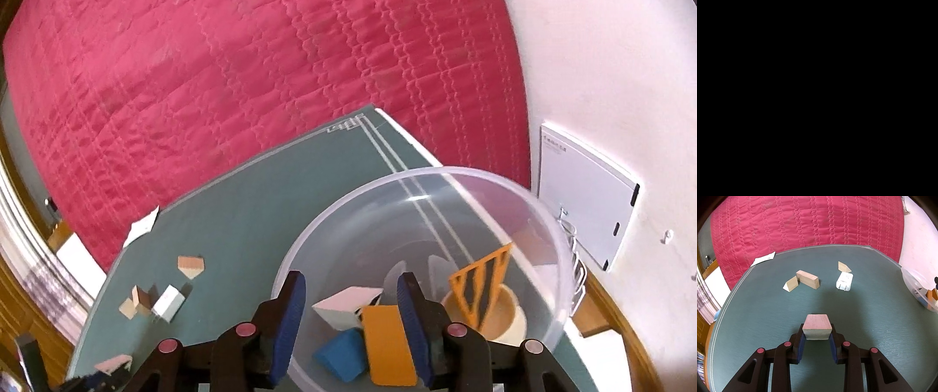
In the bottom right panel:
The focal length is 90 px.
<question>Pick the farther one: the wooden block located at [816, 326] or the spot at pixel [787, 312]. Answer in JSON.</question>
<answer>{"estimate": "spot at pixel [787, 312]"}</answer>
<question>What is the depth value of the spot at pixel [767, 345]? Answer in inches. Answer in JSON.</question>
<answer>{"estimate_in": 4.8}</answer>
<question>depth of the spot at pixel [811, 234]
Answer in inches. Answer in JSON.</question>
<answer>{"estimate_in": 17.9}</answer>
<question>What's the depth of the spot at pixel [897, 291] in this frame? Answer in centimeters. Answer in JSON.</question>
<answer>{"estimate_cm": 18.1}</answer>
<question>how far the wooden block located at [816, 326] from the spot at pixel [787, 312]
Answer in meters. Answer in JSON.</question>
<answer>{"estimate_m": 0.087}</answer>
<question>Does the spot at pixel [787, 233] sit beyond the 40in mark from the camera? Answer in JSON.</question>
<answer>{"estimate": false}</answer>
